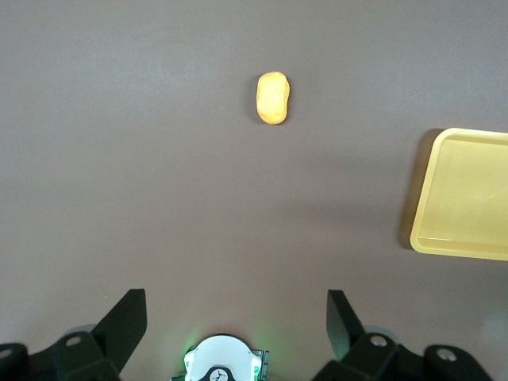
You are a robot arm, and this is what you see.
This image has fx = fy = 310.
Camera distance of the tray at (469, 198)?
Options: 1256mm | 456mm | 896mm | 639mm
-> 639mm
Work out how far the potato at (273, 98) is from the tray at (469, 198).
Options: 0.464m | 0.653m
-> 0.464m
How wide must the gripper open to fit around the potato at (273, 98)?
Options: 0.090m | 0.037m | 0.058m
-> 0.058m
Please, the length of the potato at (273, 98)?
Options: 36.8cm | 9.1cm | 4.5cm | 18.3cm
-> 9.1cm
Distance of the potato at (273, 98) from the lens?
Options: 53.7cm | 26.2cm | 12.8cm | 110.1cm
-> 53.7cm
